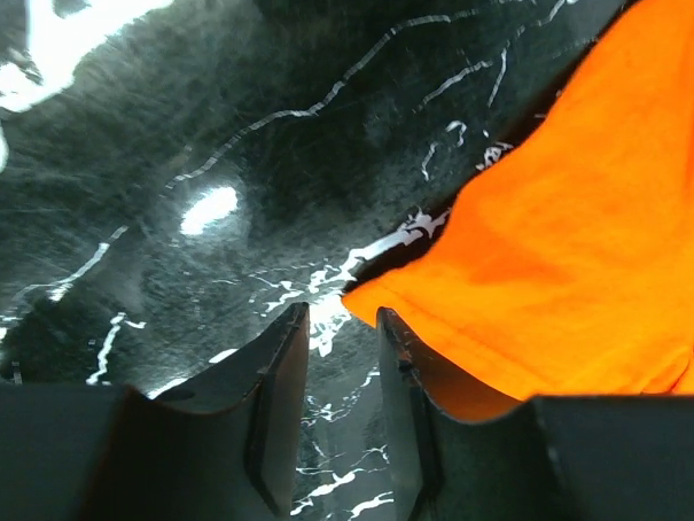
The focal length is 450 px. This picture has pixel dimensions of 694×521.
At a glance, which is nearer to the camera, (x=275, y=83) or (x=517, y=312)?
(x=275, y=83)

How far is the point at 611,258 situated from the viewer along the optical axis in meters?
0.187

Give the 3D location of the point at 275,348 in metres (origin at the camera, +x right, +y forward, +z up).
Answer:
(-0.017, 0.105, -0.021)

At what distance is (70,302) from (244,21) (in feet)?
0.398

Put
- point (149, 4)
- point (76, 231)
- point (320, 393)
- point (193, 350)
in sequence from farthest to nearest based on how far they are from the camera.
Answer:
point (320, 393) → point (193, 350) → point (76, 231) → point (149, 4)

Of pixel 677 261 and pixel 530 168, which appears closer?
pixel 530 168

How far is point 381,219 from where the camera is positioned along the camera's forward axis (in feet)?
0.551

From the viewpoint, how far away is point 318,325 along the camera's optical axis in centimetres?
19.0

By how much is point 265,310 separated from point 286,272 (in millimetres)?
20

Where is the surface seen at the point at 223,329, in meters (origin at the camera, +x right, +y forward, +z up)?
(-0.051, 0.185, -0.029)

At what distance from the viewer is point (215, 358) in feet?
0.633

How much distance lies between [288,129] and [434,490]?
0.379 ft

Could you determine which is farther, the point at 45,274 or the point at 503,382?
the point at 503,382

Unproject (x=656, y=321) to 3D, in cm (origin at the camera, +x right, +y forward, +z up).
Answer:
(14.7, 20.9, -2.9)

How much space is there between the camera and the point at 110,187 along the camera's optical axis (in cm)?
14.9

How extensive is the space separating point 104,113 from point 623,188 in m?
0.184

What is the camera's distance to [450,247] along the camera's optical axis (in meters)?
0.175

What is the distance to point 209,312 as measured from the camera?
0.180m

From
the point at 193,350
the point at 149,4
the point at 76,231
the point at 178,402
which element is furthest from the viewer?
the point at 193,350

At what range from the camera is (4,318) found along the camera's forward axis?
0.555 ft

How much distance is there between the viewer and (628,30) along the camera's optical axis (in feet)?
0.462

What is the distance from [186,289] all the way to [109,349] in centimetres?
4.5

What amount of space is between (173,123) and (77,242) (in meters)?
0.057
